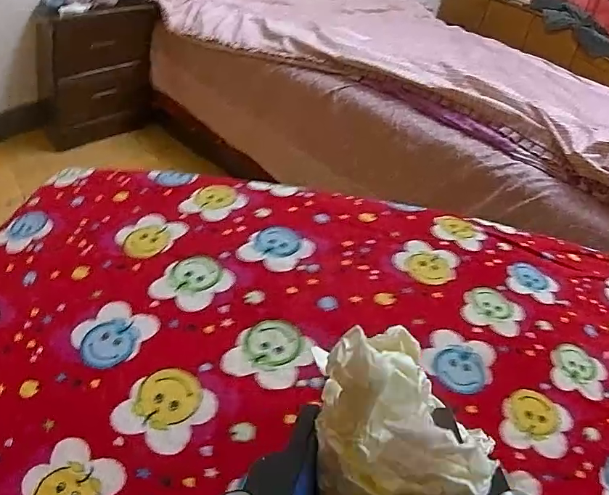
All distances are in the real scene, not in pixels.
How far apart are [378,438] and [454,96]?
0.898 meters

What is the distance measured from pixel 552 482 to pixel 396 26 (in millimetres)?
1758

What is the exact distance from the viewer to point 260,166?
1276 mm

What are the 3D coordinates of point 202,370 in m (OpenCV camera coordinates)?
(-0.044, 0.050, 0.178)

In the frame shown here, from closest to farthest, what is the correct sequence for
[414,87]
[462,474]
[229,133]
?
[462,474] < [414,87] < [229,133]

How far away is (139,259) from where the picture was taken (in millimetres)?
229

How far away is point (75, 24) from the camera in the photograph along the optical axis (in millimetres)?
1266

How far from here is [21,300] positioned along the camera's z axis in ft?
0.635

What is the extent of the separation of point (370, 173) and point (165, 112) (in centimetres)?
100.6

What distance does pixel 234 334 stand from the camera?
197mm

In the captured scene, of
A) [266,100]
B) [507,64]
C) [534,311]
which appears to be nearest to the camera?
[534,311]

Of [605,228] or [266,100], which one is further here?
[266,100]

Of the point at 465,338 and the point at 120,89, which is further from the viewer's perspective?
the point at 120,89

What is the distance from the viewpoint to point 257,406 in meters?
0.168

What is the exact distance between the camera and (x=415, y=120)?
2.902 ft

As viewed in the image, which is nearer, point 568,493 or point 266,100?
point 568,493

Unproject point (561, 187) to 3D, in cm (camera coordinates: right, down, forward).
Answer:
(45.7, -12.1, 70.9)

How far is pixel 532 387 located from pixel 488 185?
66.9cm

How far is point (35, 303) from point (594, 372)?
0.296 meters

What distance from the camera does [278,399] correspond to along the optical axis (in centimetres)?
17.1

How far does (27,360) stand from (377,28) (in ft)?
5.059

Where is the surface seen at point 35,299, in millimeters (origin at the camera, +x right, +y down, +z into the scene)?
(-138, 21, 196)

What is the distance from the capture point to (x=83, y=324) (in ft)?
0.617
